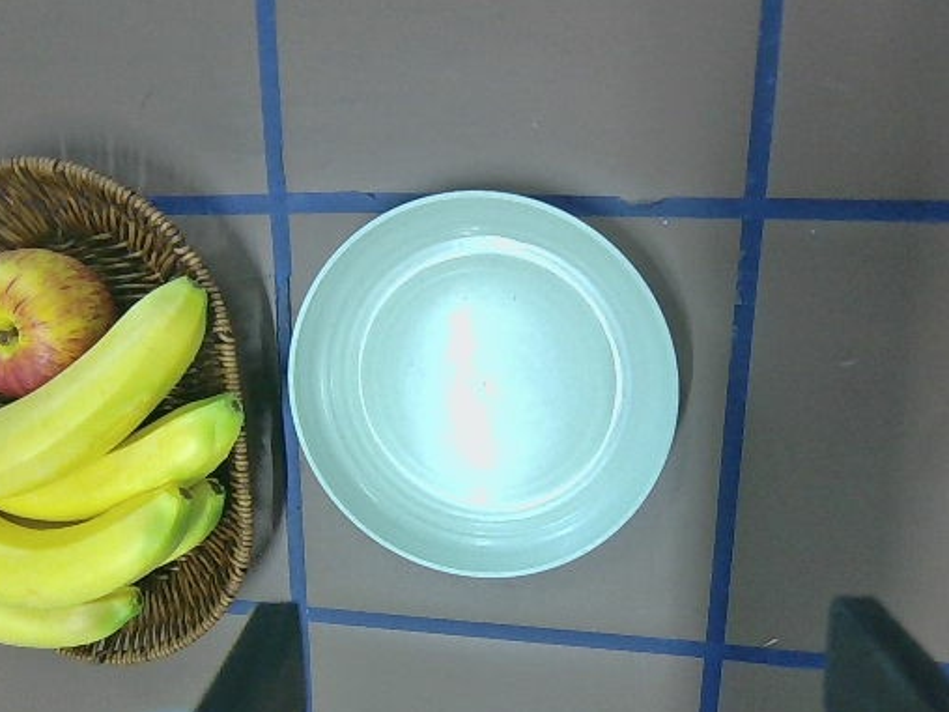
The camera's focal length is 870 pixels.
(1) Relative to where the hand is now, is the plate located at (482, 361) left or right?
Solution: Left.
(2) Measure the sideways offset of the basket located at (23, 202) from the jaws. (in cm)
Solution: 26 centimetres left.
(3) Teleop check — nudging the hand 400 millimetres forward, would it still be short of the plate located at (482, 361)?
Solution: No.
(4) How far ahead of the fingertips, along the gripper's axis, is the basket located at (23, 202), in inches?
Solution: Approx. 12 inches.
